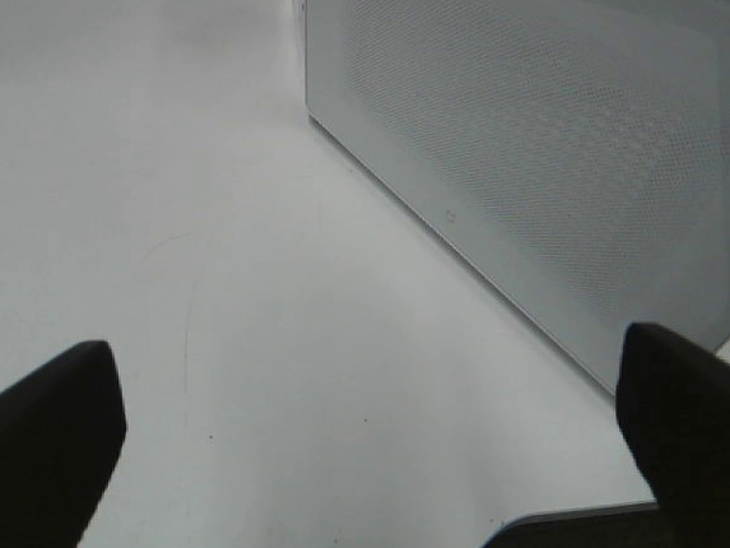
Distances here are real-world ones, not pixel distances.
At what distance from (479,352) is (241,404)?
15.6 cm

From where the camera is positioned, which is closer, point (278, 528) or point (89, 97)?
point (278, 528)

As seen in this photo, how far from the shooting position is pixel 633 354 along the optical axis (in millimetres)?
116

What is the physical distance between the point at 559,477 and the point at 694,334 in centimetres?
11.9

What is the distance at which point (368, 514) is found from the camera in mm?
357

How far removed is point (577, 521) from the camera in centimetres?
36.4

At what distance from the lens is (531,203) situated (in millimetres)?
361

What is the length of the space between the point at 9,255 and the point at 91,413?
385 millimetres

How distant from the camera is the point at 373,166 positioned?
1.597 feet

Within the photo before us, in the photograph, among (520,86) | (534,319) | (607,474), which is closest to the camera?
(520,86)

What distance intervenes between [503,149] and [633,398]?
26.0 centimetres

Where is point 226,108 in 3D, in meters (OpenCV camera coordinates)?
(-0.121, -0.144, 0.543)

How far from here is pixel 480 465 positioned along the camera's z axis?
37.7 cm

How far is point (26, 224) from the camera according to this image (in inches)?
17.94

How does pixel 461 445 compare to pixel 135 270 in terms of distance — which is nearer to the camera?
pixel 461 445

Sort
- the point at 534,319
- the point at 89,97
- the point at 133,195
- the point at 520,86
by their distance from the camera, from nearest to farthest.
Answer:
the point at 520,86 → the point at 534,319 → the point at 133,195 → the point at 89,97

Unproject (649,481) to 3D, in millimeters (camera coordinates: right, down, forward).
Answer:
(51, 37, 115)

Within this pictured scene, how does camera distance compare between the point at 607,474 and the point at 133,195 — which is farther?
the point at 133,195

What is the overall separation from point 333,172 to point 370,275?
106mm

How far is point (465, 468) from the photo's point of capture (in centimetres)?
37.5

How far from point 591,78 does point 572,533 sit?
0.802 ft

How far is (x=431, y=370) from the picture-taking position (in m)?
0.410

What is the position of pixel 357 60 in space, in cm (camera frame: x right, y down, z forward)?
(-0.5, -14.9, 43.3)
